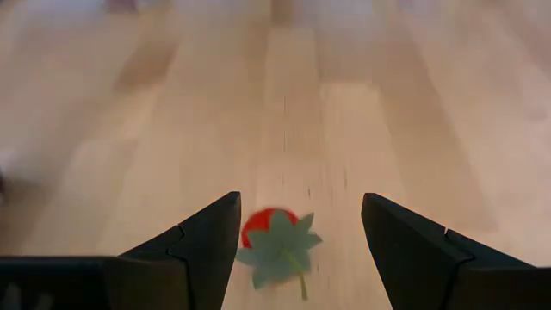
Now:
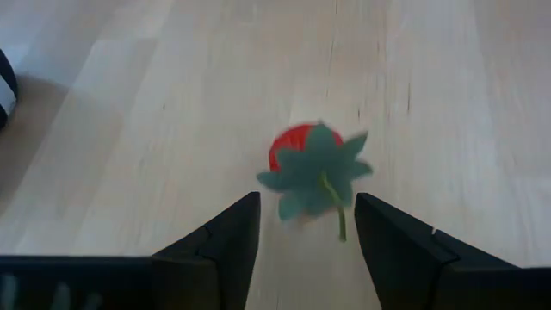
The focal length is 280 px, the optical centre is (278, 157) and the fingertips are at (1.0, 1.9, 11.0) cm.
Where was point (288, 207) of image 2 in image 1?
[260, 277]
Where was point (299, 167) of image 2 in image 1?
[266, 243]
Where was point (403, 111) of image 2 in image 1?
[342, 190]
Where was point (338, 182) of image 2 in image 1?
[297, 253]
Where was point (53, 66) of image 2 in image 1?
[41, 167]
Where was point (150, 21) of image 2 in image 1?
[132, 124]
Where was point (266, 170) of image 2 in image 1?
[239, 246]
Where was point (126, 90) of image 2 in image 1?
[111, 185]
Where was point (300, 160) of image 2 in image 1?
[266, 238]
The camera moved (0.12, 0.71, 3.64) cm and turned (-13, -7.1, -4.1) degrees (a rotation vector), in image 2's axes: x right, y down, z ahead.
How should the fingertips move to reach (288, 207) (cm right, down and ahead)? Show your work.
In image 1: (260, 277)
Lens distortion: small
With the camera's turn undone = (260, 277) rotated by (13, 7.1, 4.1) degrees = (289, 207)
Parallax in x = 289 − 288 = 1 px, too small to triangulate
Depth by eye ≈ 12.3 cm
Right of the camera = (x − centre x) × depth / focal length = (288 − 278) × 12.3 / 280 = 0.4 cm
Down from the camera = (y − centre y) × depth / focal length = (207 − 157) × 12.3 / 280 = 2.2 cm
Offset = (right, down, depth) − fingertips = (0.4, 2.2, 12.3) − (1.0, 1.9, 11.0) = (-0.6, 0.3, 1.3) cm
Between the fingers? maybe
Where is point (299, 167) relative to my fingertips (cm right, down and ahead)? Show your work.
In image 1: (266, 243)
Lens distortion: small
With the camera's turn undone = (266, 243) rotated by (13, 7.1, 4.1) degrees = (297, 177)
Parallax in y = 177 − 167 = 10 px
Pixels from centre = 177 − 157 = 20 px
Depth = (focal length × move down − pixels from centre × move ahead) / parallax = (280 × 0.71 − 20 × 3.64) / 10 = (198.8 − 72.8) / 10 = 126 / 10 = 12.6 cm
Right of the camera = (x − centre x) × depth / focal length = (299 − 278) × 12.6 / 280 = 0.9 cm
Down from the camera = (y − centre y) × depth / focal length = (167 − 157) × 12.6 / 280 = 0.5 cm
Offset = (right, down, depth) − fingertips = (0.9, 0.5, 12.6) − (1.0, 1.9, 11.0) = (-0.1, -1.4, 1.6) cm
Between the fingers? no
